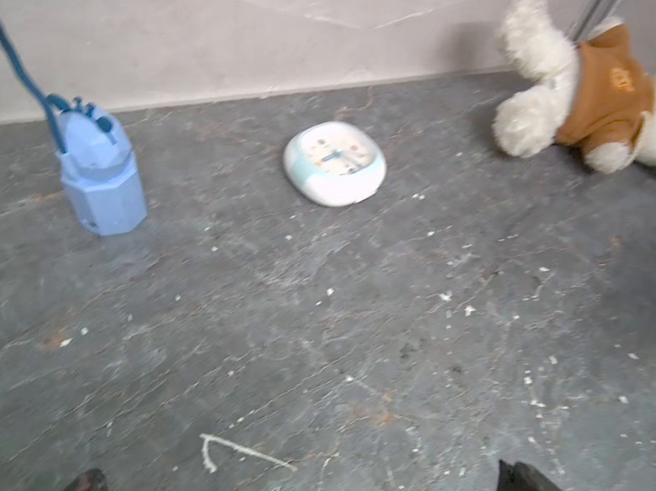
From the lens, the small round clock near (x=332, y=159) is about 43 centimeters away.
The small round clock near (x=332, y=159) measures 10 centimeters across.
